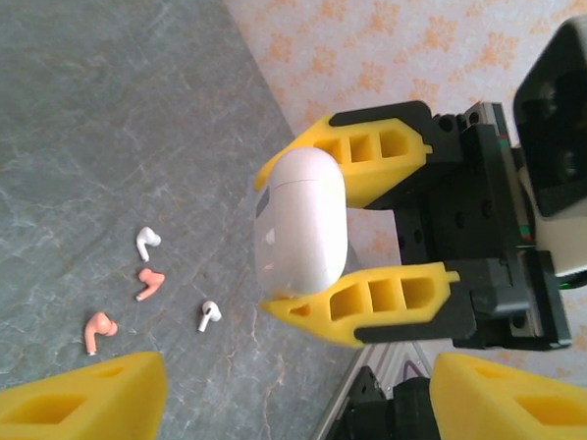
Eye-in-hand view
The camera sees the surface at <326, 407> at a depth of 19.4 in.
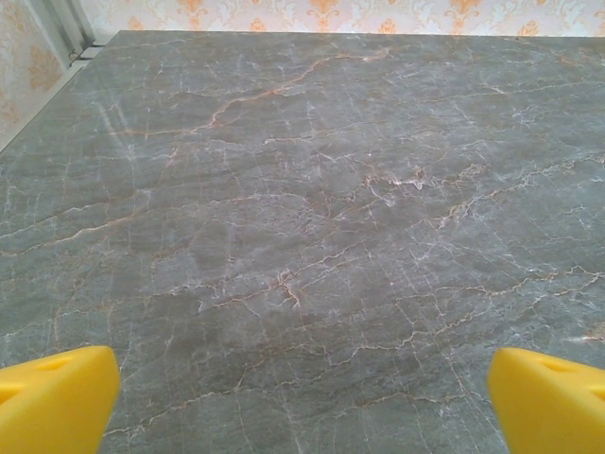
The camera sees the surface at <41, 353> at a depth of 6.9 in.
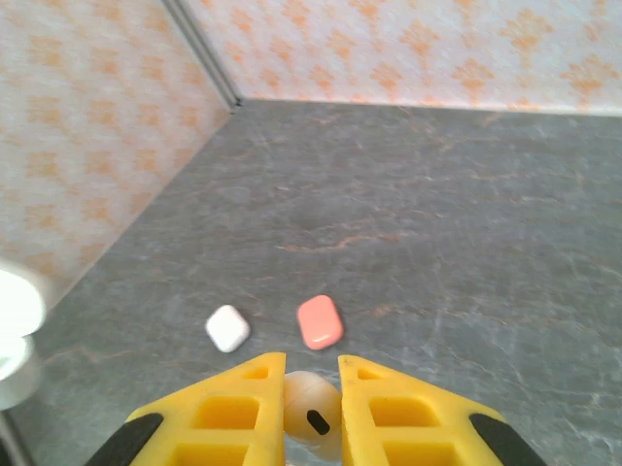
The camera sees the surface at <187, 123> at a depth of 34.1 in.
